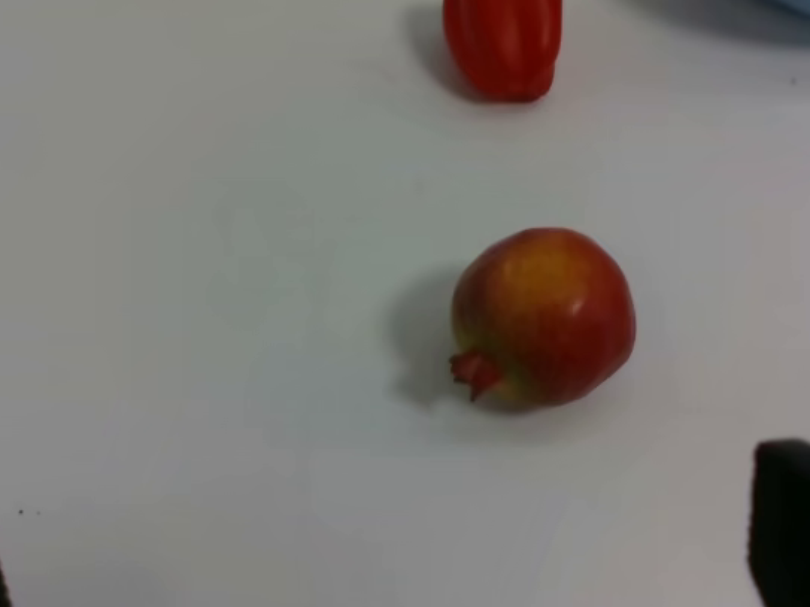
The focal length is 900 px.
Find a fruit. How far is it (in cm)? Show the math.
Location: (542, 306)
Opposite edges: (452, 319), (634, 319)
Size in pixels = 634 − 452 = 182 px
Physical size ≈ 7.7 cm
Distance from the camera = focal length × physical size / size in pixels = 900 × 7.7 / 182 = 38.1 cm
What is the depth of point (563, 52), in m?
0.561
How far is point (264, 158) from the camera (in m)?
0.511
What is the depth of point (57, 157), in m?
0.514
